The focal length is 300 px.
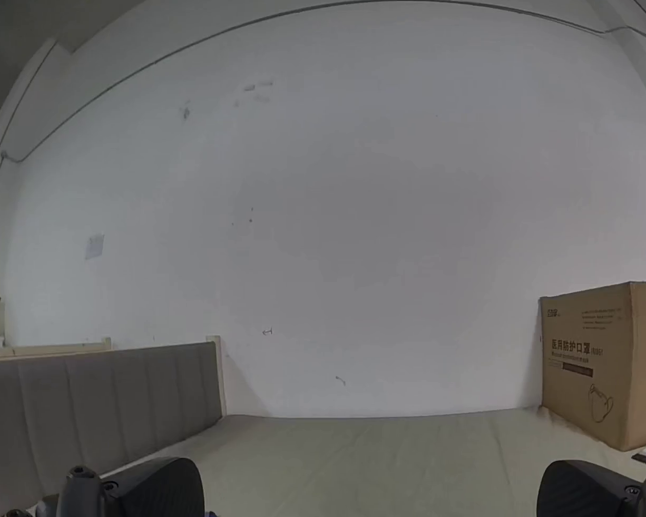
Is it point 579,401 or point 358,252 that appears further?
point 358,252

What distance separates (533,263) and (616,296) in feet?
1.892

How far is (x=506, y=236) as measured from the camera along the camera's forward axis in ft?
3.883

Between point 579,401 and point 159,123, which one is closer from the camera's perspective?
point 579,401

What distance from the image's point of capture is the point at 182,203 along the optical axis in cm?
161.2

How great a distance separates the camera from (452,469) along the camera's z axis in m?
0.583

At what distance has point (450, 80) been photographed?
1.423m

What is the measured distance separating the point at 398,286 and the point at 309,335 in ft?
1.474

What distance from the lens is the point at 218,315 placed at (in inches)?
55.71

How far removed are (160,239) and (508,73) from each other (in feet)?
7.256

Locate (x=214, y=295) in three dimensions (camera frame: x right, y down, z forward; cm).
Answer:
(-54.4, 16.6, 144.3)

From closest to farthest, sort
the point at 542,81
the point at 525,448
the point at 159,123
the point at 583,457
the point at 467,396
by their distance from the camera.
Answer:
the point at 583,457 → the point at 525,448 → the point at 467,396 → the point at 542,81 → the point at 159,123

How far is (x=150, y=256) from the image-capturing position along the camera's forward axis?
1591mm

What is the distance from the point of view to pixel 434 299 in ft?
3.950

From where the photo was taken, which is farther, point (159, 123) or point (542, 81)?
point (159, 123)

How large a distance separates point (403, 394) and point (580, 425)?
740 mm

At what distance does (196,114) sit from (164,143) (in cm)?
27.5

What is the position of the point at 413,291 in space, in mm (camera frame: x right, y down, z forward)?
(387, 137, 1232)

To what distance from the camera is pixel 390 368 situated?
1183mm

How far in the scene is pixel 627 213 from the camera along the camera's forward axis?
1027mm

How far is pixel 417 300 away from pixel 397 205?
0.439 meters

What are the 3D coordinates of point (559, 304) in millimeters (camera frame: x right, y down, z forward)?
(926, 145, 921)

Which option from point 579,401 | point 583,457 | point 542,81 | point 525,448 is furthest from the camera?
point 542,81
